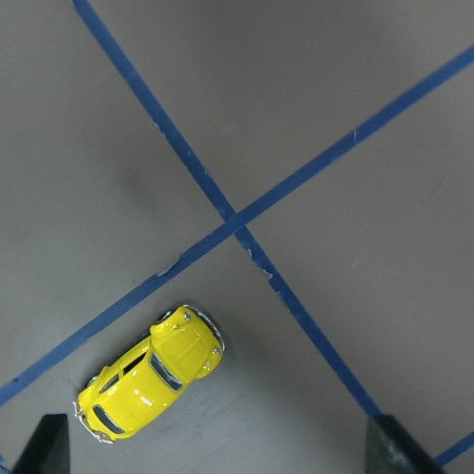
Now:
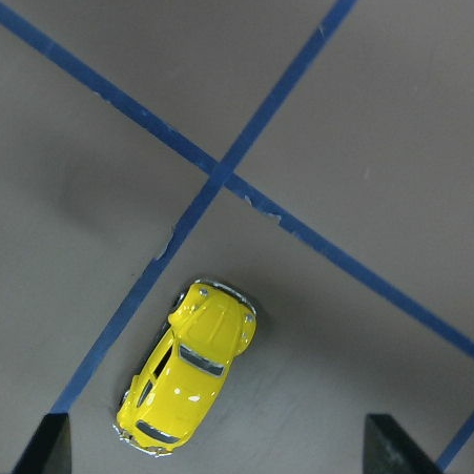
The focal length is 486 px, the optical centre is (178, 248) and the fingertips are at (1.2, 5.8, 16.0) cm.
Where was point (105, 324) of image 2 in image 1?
[96, 315]
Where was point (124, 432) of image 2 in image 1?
[80, 410]
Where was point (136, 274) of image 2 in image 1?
[136, 282]
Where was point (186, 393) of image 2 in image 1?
[143, 396]
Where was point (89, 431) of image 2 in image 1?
[51, 400]
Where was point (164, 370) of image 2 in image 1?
[133, 370]
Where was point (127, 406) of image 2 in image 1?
[91, 389]
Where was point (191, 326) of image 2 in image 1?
[167, 341]
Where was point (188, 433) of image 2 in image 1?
[133, 430]
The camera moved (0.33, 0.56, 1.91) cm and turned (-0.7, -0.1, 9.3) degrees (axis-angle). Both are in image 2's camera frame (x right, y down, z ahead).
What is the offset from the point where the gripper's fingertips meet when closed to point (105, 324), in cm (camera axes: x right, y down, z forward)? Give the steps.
In image 1: (96, 315)
Lens distortion: small
With the camera's turn undone = (96, 315) rotated by (0.7, 0.1, -9.3) degrees = (108, 321)
Disparity in x = 108 − 105 = 3 px, too small to triangulate
Depth by eye ≈ 30.2 cm
Right of the camera = (x − centre x) × depth ÷ focal length = (105 − 178) × 30.2 ÷ 486 = -4.5 cm
Down from the camera = (y − centre y) × depth ÷ focal length = (324 − 248) × 30.2 ÷ 486 = 4.7 cm
Offset = (right, down, depth) − fingertips = (-4.5, 4.7, 30.2) − (1.2, 5.8, 16.0) = (-5.7, -1.1, 14.2) cm
If I closed now, would that point be between the fingertips? no
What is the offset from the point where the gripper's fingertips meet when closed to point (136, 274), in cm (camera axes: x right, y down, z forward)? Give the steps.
In image 1: (136, 282)
Lens distortion: small
With the camera's turn undone = (136, 282) rotated by (0.7, 0.1, -9.3) degrees = (142, 282)
Disparity in y = 282 − 274 = 8 px, too small to triangulate
Depth by eye ≈ 29.9 cm
Right of the camera = (x − centre x) × depth ÷ focal length = (136 − 178) × 29.9 ÷ 486 = -2.6 cm
Down from the camera = (y − centre y) × depth ÷ focal length = (274 − 248) × 29.9 ÷ 486 = 1.6 cm
Offset = (right, down, depth) − fingertips = (-2.6, 1.6, 29.9) − (1.2, 5.8, 16.0) = (-3.8, -4.2, 13.9) cm
If I closed now, would that point be between the fingertips? no
